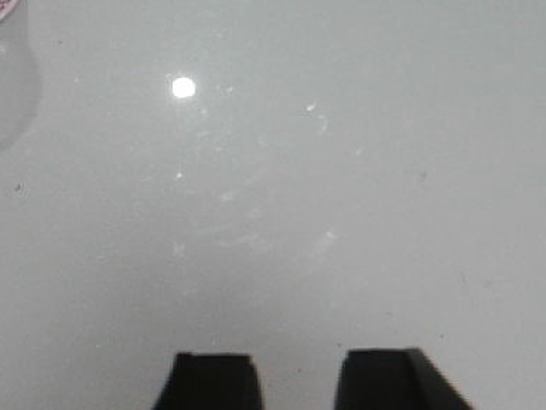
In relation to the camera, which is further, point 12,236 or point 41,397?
point 12,236

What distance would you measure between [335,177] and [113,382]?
5.62 inches

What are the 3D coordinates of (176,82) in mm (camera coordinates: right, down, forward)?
(-51, -64, 369)

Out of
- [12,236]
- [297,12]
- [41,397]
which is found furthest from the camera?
[297,12]

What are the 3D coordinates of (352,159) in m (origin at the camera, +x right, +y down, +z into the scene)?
(0.041, -0.023, 0.353)

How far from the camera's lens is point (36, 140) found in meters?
0.354

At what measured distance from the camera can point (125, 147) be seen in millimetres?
353

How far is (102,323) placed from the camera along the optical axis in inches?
12.48

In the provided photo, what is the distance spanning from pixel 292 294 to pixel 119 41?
16.8cm

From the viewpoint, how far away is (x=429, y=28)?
38.6cm

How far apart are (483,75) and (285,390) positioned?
7.79 inches

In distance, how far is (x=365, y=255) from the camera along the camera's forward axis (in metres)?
0.332

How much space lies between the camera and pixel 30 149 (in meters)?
0.351

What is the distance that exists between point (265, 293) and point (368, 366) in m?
0.218

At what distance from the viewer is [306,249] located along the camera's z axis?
1.091ft

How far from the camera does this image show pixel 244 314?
31.9 cm

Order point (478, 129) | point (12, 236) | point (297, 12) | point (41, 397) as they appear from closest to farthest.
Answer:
point (41, 397) → point (12, 236) → point (478, 129) → point (297, 12)

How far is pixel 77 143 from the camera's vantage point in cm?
35.3

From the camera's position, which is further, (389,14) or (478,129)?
(389,14)

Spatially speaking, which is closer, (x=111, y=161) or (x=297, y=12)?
(x=111, y=161)

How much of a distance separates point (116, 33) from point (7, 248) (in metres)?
0.130

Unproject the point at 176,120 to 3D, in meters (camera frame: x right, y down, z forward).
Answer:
(-0.050, -0.043, 0.360)
